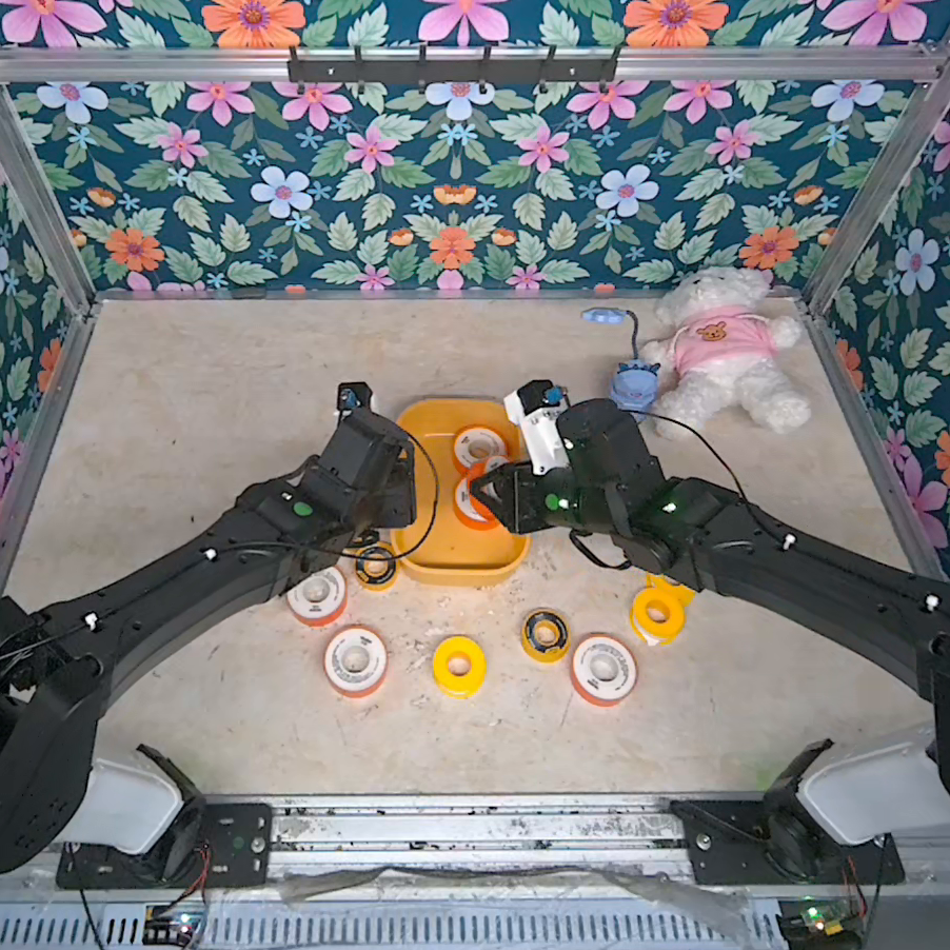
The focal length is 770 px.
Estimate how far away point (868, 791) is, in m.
0.576
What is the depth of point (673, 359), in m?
1.090
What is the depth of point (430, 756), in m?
0.811
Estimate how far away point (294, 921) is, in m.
0.716
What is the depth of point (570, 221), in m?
1.160
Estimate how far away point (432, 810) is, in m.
0.783
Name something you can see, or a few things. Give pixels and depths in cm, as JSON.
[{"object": "white plush bear pink shirt", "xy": [719, 344], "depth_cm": 105.2}, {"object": "white perforated vent panel", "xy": [582, 928], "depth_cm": 71.3}, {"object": "black hook rail", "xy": [356, 68], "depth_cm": 93.7}]
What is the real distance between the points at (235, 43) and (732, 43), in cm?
60.5
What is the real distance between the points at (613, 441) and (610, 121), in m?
0.566
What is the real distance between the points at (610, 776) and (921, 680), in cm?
41.8
